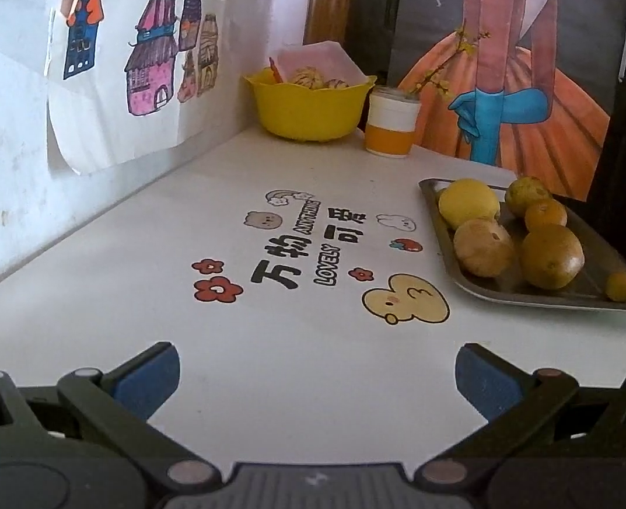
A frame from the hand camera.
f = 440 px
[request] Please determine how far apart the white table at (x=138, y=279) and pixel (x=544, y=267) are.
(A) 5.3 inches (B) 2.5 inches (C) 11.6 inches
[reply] (C) 11.6 inches
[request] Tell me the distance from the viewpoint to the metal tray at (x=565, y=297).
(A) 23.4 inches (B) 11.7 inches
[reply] (B) 11.7 inches
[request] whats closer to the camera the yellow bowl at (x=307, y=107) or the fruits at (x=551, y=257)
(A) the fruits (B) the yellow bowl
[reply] (A) the fruits
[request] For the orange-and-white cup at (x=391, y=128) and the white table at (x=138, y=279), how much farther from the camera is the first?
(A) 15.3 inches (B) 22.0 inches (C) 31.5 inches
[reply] (A) 15.3 inches
